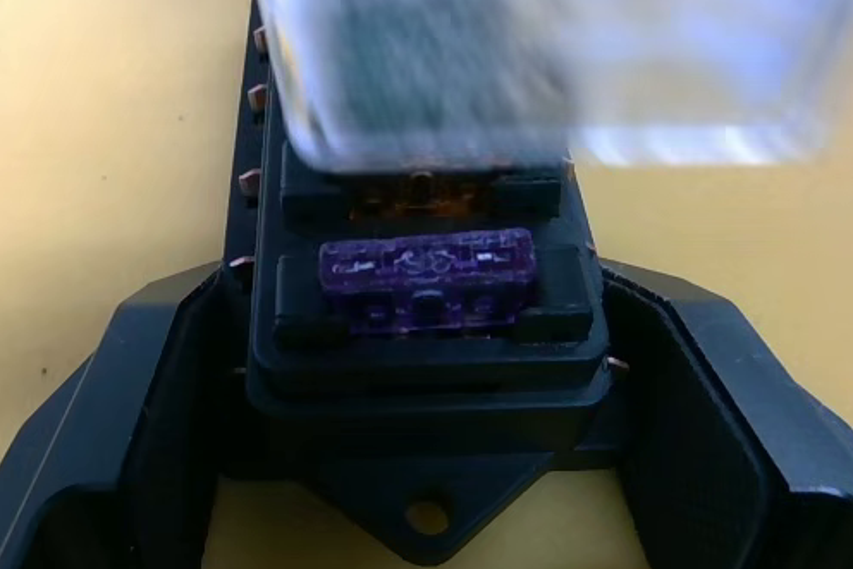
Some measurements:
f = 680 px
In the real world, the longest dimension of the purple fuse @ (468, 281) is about 2 cm.
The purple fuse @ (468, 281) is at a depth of 7 cm.
